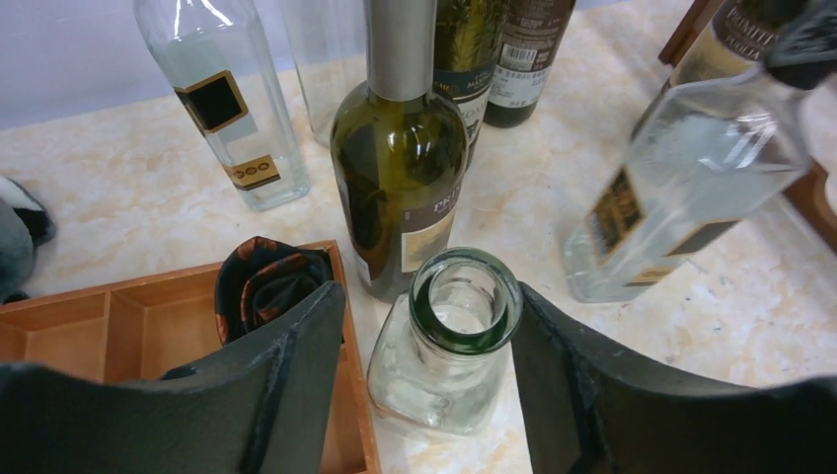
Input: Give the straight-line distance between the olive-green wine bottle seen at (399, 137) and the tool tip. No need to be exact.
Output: It measures 8 centimetres.
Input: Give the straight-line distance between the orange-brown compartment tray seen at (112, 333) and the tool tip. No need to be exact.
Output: It measures 28 centimetres.
